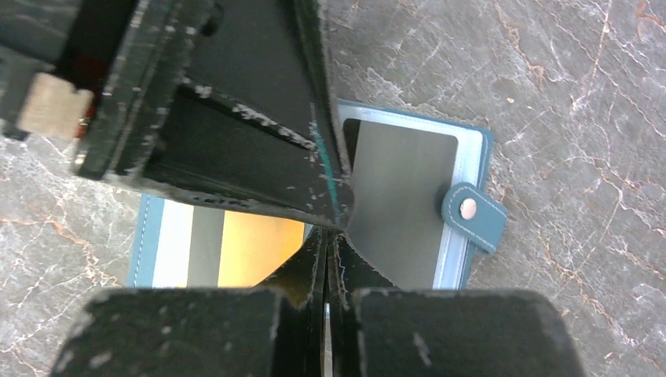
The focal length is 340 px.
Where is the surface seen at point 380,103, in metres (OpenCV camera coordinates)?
(0.024, -0.042, 0.166)

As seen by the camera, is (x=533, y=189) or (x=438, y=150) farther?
(x=533, y=189)

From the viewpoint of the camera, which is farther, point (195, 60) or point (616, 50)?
point (616, 50)

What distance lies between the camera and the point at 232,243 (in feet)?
0.49

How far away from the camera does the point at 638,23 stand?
0.609ft

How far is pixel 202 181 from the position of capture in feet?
0.27

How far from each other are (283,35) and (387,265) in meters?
0.11

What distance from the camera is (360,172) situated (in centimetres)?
15.3

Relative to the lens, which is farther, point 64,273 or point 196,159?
point 64,273

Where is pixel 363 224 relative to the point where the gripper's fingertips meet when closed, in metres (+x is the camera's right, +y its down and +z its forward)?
(0.016, -0.001, 0.005)

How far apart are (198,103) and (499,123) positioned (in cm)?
15.4

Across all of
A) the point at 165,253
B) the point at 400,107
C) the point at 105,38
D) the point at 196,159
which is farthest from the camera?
the point at 400,107

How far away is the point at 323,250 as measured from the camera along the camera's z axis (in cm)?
10.6

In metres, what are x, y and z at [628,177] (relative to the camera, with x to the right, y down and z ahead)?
(0.167, -0.007, 0.189)

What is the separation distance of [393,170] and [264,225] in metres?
0.06

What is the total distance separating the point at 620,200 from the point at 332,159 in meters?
0.18

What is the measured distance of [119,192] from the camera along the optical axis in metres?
0.15

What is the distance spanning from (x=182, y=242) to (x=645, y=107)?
254mm

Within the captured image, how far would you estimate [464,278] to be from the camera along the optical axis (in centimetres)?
16.9

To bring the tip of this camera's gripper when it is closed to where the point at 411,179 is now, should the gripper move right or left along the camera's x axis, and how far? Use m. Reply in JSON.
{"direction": "right", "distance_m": 0.039}

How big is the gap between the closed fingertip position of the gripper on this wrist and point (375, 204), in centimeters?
2.5

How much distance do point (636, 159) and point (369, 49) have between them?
0.537ft

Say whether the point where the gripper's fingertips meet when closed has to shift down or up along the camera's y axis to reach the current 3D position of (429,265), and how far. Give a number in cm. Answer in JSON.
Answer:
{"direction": "down", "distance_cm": 1.9}

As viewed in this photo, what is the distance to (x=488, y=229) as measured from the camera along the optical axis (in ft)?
0.52

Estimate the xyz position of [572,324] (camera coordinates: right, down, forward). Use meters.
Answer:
(0.135, 0.076, 0.189)

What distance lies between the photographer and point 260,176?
96 millimetres

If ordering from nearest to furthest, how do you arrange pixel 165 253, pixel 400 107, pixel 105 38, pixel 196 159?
pixel 105 38, pixel 196 159, pixel 165 253, pixel 400 107
